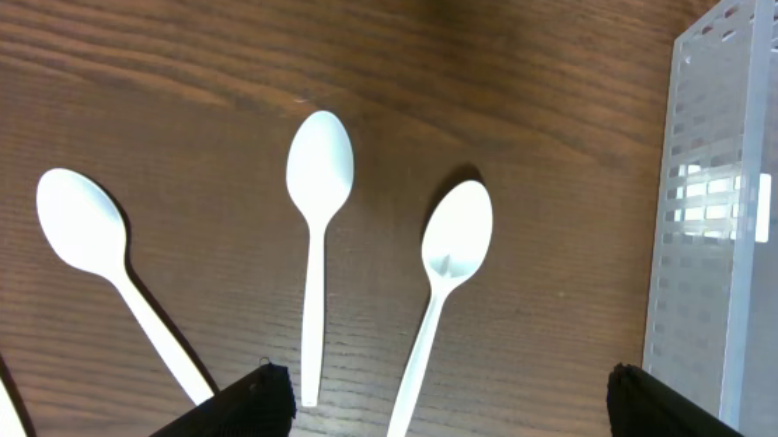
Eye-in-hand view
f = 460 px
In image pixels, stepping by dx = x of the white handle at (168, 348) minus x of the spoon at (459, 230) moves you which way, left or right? Left
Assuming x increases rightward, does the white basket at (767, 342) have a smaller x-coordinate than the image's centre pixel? No
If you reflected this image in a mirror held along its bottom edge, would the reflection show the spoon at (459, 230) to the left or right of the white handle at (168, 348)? Right
